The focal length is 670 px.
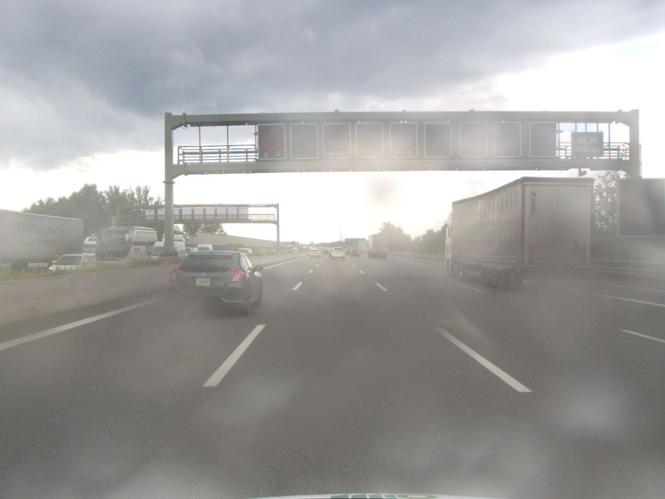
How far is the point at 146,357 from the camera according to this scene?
9.51 m

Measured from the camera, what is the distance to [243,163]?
36.5m

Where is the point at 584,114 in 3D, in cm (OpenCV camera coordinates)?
(1374, -701, 3620)

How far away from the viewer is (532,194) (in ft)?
73.8

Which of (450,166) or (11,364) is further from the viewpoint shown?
(450,166)

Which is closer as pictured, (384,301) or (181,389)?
(181,389)

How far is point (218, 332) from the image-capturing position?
12.5 metres

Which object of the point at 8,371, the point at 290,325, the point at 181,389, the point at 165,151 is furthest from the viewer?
the point at 165,151

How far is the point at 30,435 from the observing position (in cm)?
557

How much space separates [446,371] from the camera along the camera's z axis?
8.54 m

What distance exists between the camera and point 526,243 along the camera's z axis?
22.8 m

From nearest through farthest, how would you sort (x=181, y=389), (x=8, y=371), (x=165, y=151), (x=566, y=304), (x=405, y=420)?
(x=405, y=420) < (x=181, y=389) < (x=8, y=371) < (x=566, y=304) < (x=165, y=151)

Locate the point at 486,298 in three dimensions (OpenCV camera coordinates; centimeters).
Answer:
(507, 153, 2202)

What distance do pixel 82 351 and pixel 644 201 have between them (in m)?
32.9

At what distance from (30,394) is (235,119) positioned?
30.0 metres

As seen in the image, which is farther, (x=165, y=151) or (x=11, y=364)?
(x=165, y=151)

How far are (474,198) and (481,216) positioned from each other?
1868 millimetres

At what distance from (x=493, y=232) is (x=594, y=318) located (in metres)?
12.7

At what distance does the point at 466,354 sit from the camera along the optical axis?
32.7 feet

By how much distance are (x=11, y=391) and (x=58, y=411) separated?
1.17 metres

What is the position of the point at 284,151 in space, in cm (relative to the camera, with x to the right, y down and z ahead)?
(-259, -499, 3584)

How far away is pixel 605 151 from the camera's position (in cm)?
3486

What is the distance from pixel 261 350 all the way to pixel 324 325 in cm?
365
